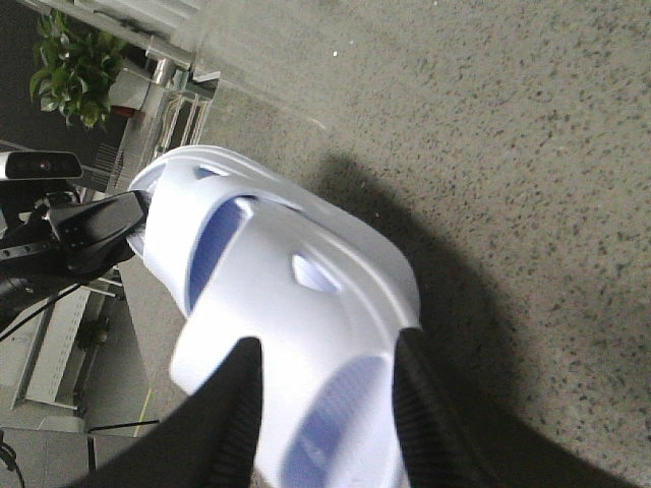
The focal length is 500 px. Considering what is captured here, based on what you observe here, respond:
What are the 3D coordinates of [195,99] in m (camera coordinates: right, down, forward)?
(-0.280, -0.282, 1.048)

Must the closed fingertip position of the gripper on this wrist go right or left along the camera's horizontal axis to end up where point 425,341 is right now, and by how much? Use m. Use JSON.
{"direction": "right", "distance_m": 0.020}

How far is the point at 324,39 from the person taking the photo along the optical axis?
0.493 metres

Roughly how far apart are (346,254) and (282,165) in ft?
0.945

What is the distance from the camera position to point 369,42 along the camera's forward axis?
409mm

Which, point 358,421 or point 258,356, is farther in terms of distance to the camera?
point 358,421

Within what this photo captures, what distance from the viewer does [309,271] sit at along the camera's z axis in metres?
0.218

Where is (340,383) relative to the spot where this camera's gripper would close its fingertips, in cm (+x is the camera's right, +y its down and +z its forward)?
(0.3, 2.6, 7.4)

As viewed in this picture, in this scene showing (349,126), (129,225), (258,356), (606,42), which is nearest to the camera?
(258,356)

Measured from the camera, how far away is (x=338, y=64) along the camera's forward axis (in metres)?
0.449

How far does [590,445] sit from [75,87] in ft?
5.516

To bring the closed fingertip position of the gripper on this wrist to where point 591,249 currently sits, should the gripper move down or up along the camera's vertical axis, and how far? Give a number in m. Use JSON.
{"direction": "up", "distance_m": 0.026}

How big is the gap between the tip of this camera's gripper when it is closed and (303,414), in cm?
8.4

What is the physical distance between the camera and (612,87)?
209 millimetres

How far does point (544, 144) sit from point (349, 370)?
0.447 feet

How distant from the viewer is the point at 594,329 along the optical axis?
18.7cm

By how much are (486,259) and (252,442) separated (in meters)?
0.169

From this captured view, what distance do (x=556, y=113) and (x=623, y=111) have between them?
0.102 ft

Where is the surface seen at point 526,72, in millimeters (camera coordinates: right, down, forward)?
(99, -81, 253)

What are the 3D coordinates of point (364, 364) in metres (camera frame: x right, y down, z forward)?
(0.014, 0.050, 0.192)

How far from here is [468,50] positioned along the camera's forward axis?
297mm

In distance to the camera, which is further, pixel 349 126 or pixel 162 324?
pixel 162 324

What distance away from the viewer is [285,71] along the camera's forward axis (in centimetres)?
56.6

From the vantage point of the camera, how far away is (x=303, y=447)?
0.193 metres

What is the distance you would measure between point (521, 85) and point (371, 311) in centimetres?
14.3

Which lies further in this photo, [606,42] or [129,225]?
[129,225]

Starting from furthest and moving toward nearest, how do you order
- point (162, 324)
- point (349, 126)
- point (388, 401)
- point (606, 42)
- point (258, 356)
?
point (162, 324)
point (349, 126)
point (606, 42)
point (388, 401)
point (258, 356)
